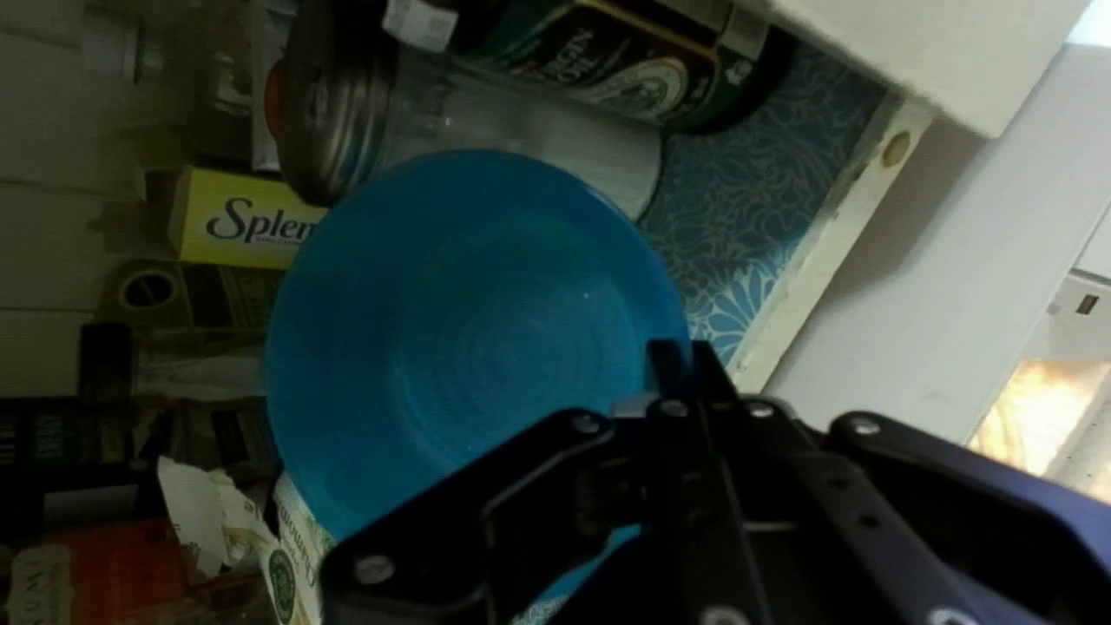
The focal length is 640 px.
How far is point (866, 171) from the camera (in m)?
0.198
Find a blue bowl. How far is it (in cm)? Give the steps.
Location: (480, 298)
Endpoints: (268, 402), (633, 226)
Size in the image = √((633 − 268)² + (402 − 226)²) = 405 px
Real size ≈ 11.7 cm
Depth = focal length × real size / size in the image = 640 × 11.7 / 405 = 18.5 cm
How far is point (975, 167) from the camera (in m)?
0.264
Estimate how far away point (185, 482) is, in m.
0.277
